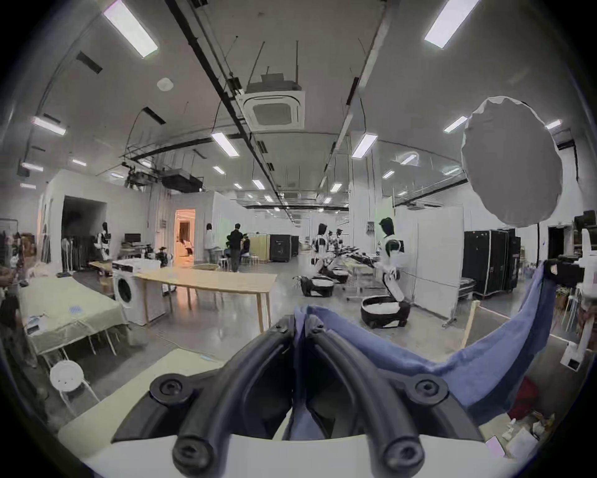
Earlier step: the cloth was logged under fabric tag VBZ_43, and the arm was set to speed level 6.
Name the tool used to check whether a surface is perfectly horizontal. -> A spirit level.
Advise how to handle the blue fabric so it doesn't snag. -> Grip it gently and lift slowly.
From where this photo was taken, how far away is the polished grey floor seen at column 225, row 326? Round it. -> Approx. 2.1 meters
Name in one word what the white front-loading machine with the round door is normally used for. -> Laundry
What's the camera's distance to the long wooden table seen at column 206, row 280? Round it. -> Approx. 1.8 meters
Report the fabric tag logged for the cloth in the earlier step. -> The cloth was logged under fabric tag VBZ_43.
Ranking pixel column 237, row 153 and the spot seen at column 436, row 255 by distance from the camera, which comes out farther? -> Pixel column 237, row 153
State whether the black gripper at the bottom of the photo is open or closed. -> Closed, holding the cloth.
